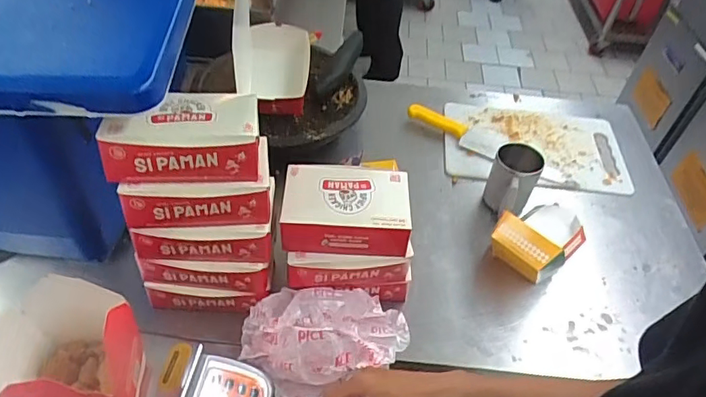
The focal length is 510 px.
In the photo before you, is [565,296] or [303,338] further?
[565,296]

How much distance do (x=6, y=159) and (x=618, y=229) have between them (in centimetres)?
93.9

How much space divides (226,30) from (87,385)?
86.2cm

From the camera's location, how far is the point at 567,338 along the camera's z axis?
0.77 metres

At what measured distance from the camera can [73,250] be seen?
0.75 m

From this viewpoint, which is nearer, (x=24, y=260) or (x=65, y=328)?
(x=65, y=328)

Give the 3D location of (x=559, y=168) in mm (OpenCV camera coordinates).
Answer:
(399, -57, 997)

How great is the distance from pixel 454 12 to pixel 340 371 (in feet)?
8.23

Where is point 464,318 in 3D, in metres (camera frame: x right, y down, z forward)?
(0.170, 0.183, 0.778)

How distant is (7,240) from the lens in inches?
29.02

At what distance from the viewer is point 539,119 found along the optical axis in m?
1.10

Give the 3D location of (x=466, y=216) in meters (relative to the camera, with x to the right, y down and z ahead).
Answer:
(0.206, 0.033, 0.935)

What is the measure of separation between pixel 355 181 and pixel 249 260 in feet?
0.58

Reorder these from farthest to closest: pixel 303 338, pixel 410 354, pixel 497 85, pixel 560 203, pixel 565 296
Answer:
pixel 497 85 → pixel 560 203 → pixel 565 296 → pixel 410 354 → pixel 303 338

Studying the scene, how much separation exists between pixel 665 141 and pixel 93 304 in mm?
1752

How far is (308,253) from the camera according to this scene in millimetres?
694

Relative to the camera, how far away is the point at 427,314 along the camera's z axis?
30.51 inches

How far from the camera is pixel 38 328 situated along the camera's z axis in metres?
0.50

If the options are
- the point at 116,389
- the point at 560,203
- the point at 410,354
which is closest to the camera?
the point at 116,389

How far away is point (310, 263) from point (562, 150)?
0.62 metres

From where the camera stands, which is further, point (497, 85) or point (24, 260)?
point (497, 85)

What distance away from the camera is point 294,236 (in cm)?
67.5

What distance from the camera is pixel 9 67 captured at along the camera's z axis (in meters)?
0.49
